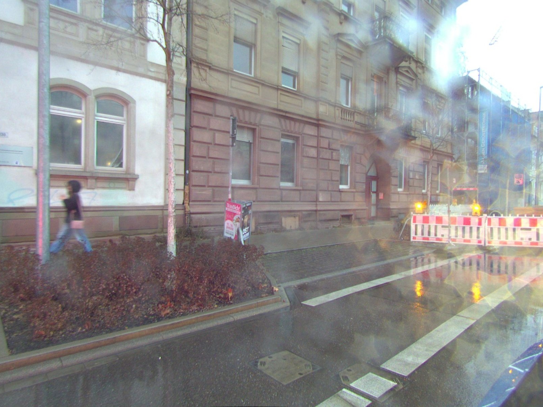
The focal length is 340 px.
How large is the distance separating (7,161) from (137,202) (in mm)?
3017

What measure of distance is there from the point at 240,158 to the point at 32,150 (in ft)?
20.0

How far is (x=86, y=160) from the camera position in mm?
8113

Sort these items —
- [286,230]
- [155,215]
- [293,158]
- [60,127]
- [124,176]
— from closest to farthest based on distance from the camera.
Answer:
[60,127], [124,176], [155,215], [286,230], [293,158]

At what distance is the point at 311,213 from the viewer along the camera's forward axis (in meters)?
13.7

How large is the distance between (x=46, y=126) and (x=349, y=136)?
11829 millimetres

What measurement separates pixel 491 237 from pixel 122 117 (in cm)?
1170

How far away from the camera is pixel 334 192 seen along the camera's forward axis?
48.3 feet

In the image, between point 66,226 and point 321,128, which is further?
point 321,128

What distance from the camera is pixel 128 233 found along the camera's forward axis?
8703 mm

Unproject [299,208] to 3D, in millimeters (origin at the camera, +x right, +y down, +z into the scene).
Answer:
(1082, 190, 13234)

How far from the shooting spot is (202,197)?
33.6 feet

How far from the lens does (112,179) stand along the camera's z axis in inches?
335

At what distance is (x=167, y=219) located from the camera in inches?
373

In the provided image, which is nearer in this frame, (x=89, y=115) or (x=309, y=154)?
(x=89, y=115)

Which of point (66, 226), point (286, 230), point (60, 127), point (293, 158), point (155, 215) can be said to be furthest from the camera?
point (293, 158)

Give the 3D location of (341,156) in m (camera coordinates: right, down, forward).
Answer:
(3.10, -2.04, 15.24)

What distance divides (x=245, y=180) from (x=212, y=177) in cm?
159

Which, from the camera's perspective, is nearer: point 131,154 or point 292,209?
point 131,154

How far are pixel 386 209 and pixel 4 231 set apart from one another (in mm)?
16551

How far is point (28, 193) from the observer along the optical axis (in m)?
7.25

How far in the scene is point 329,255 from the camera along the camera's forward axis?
868 centimetres

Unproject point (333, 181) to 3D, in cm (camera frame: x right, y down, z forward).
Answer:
(263, -92, 1463)
